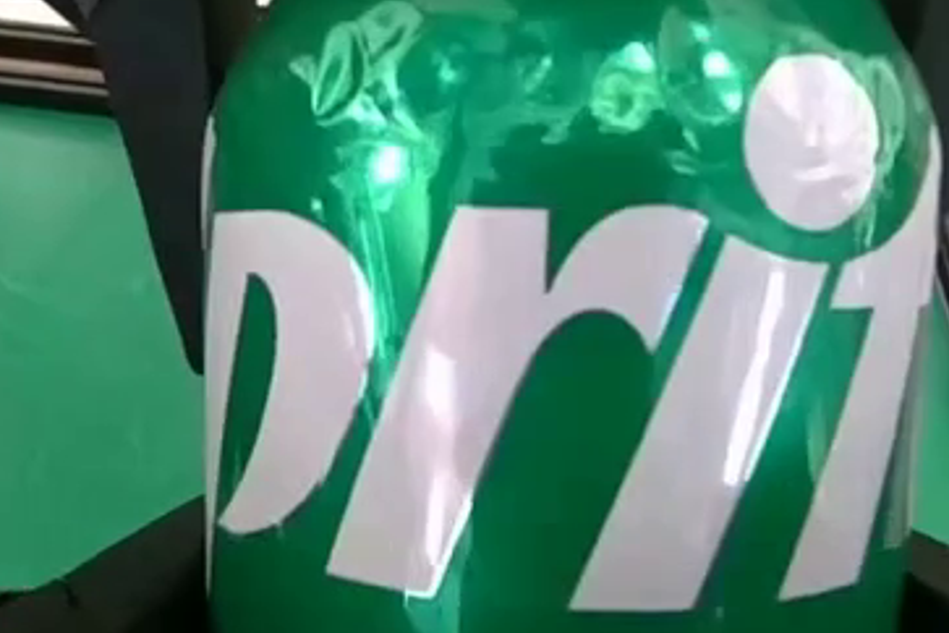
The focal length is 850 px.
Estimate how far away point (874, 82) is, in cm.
6.4
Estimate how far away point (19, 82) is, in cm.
59.0
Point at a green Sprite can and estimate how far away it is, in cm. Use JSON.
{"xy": [573, 200], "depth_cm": 5.9}
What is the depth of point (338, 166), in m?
0.06
